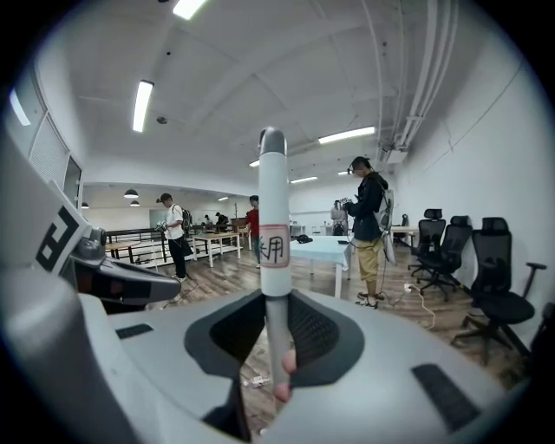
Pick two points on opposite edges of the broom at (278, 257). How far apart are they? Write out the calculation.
Real size ≈ 2.3 cm
Edge pixels: (260, 258), (289, 257)
Size in the image = sqrt((289 - 260)^2 + (258 - 257)^2) = 29 px
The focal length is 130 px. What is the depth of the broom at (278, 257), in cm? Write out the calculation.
Depth = focal length * real size / size in the image = 130 * 2.3 / 29 = 10.3 cm
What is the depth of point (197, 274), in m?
2.433
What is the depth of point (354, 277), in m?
2.070
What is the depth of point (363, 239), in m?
1.213
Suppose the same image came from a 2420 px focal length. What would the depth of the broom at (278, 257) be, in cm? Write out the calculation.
Depth = focal length * real size / size in the image = 2420 * 2.3 / 29 = 191.9 cm
